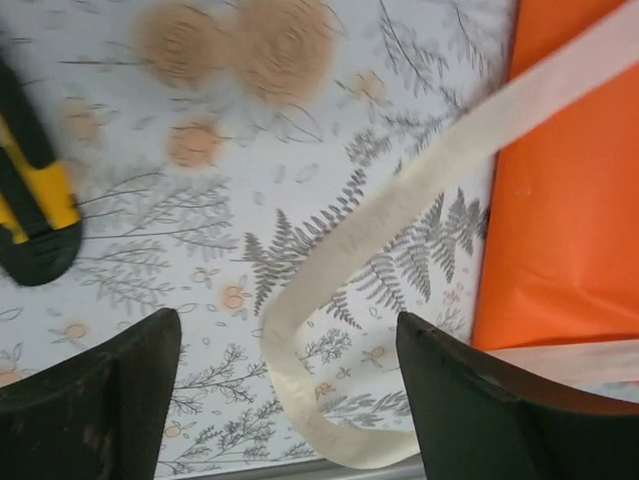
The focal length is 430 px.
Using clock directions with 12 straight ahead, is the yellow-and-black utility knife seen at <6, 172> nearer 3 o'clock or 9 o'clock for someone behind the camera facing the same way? 9 o'clock
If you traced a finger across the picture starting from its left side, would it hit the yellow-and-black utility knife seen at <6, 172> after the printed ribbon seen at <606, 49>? no
